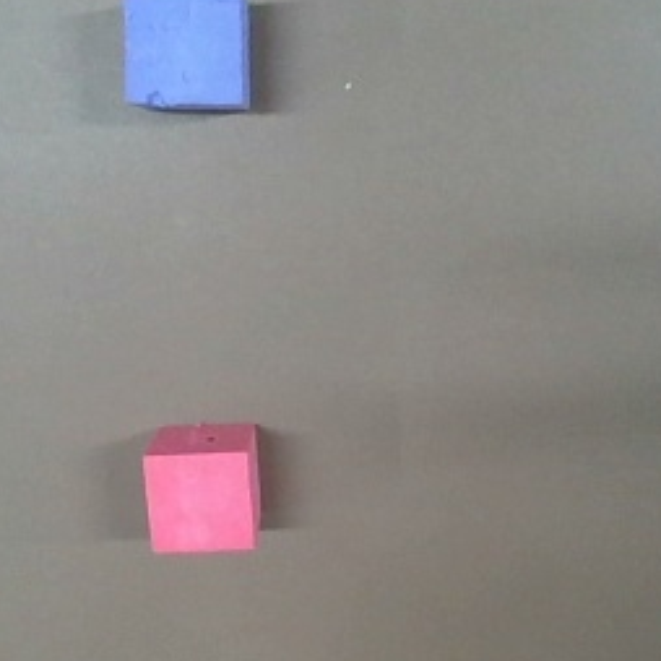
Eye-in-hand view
[request] If the image were cropped to keep only x < width / 2, would the purple cube near x=183, y=48 be cut out?
[1] no
[2] yes
[reply] [1]
[request] To find the purple cube near x=183, y=48 in a copy of this photo flipped top-to-bottom, should you look on the right or left?
[1] left
[2] right
[reply] [1]
